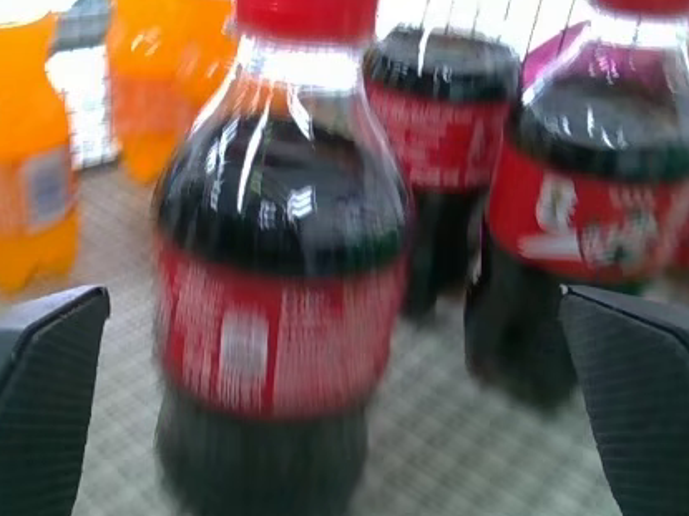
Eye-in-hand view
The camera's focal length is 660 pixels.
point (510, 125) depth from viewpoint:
0.228 metres
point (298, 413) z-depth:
0.165 metres
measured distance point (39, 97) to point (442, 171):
0.159 metres
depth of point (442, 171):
0.256 metres
